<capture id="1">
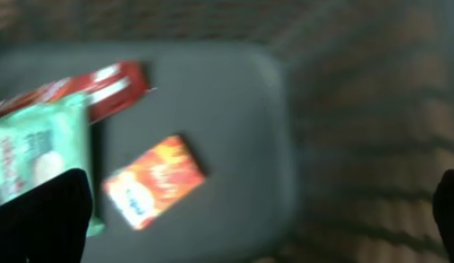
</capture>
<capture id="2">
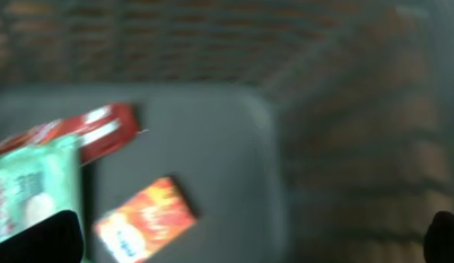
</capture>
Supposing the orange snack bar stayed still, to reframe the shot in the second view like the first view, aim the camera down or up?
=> Down
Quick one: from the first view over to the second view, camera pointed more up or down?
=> Up
